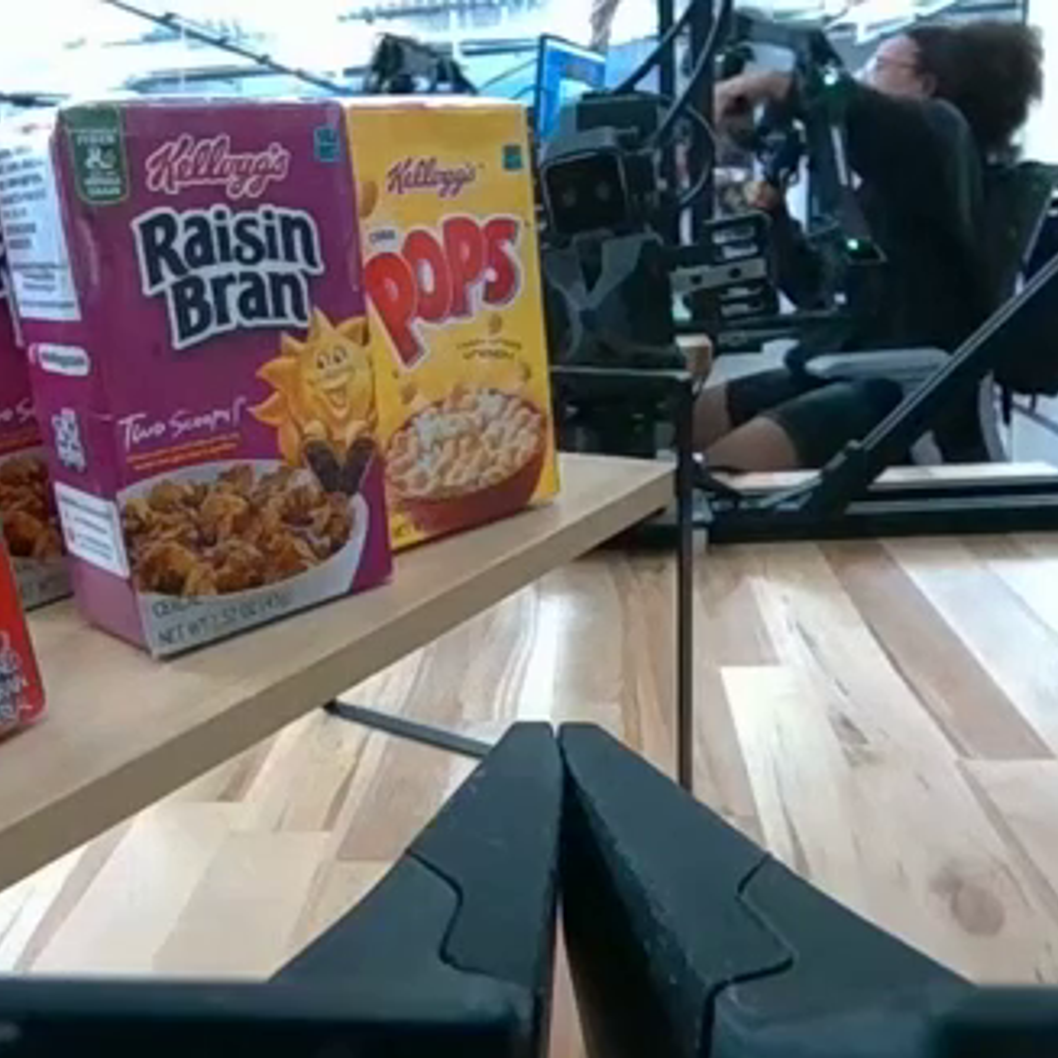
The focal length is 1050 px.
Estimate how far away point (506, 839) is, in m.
0.077
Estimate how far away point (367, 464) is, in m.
0.274
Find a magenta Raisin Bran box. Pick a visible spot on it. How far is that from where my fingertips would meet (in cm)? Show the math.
Where the fingertips would meet: at (566, 774), depth ~ 11.0 cm
Magenta Raisin Bran box: at (173, 198), depth ~ 22.5 cm
Forward = object depth - fingertip depth = 22.5 - 11.0 = 11.5 cm
Right of the fingertips ~ -7.4 cm
Down from the fingertips ~ -10.4 cm
Distance = sqrt(forward**2 + right**2 + down**2) = sqrt(11.5**2 + (-7.4)**2 + (-10.4)**2) = 17.2 cm
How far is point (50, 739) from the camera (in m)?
0.216
